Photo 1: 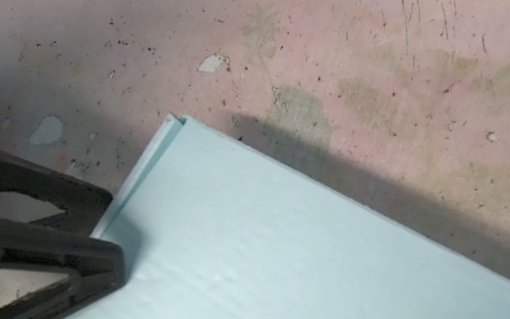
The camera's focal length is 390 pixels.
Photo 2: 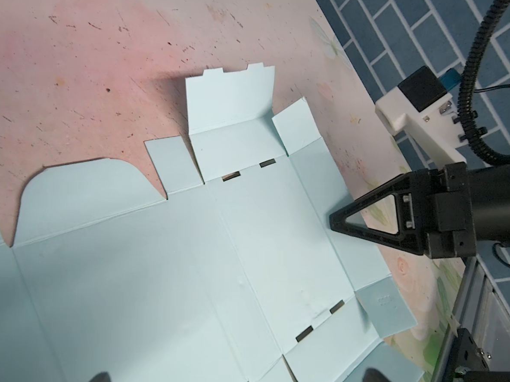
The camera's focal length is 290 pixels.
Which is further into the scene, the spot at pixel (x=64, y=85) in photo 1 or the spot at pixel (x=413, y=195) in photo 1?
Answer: the spot at pixel (x=64, y=85) in photo 1
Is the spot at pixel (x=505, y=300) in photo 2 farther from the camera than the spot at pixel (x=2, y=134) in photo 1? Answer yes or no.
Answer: yes
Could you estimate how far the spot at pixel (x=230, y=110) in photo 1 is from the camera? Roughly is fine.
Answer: 21 cm
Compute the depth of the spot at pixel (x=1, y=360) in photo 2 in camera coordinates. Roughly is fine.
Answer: 13 cm
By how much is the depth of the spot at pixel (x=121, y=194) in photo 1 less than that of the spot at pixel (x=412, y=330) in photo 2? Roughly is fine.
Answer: 21 cm
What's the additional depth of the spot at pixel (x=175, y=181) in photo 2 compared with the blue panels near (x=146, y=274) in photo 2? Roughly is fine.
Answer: 4 cm
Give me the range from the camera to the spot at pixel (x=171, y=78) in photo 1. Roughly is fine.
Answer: 24 cm
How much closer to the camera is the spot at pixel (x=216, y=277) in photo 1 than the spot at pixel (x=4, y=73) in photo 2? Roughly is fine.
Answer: 6 cm
